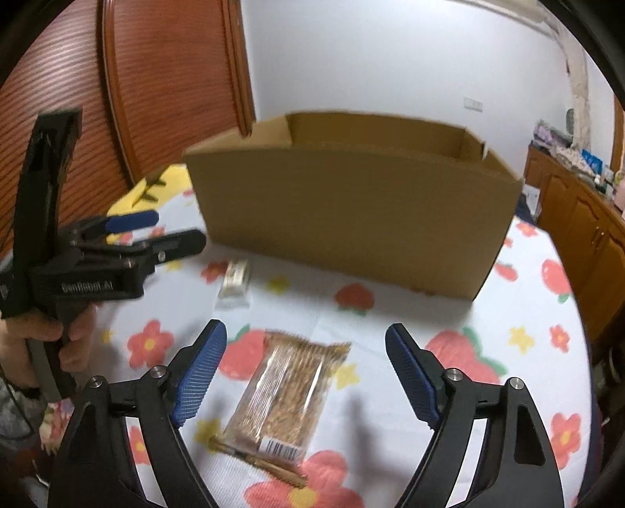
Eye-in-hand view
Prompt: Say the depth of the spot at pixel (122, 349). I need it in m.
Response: Approximately 0.171m

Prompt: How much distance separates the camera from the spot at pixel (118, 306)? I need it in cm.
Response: Approximately 21.4cm

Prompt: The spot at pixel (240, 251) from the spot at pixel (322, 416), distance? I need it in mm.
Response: Approximately 199mm

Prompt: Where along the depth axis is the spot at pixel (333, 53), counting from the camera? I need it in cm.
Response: Approximately 142.1cm

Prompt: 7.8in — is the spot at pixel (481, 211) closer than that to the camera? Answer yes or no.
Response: Yes

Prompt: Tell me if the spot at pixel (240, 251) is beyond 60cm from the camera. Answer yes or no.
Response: No

